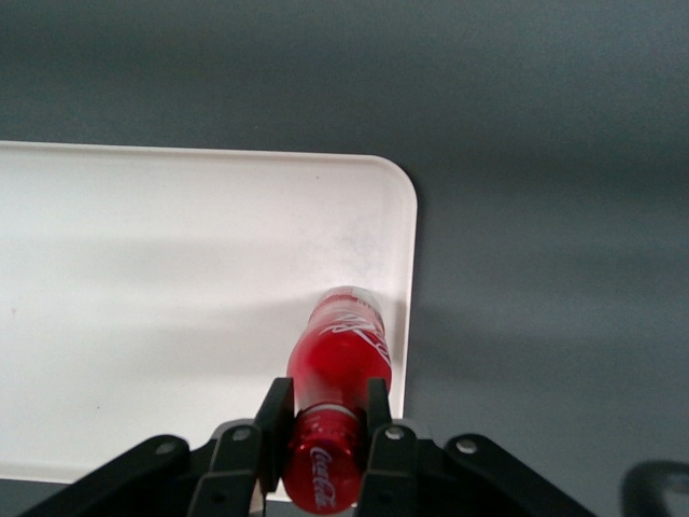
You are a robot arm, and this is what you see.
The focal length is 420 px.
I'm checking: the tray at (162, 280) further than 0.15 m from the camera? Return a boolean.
true

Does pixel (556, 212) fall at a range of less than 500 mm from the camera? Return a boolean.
true

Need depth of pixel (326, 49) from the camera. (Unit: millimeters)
284 mm

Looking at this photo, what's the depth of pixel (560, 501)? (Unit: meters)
0.082 m

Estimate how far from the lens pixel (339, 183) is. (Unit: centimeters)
29.5 cm

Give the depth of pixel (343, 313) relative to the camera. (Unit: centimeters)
23.1 cm

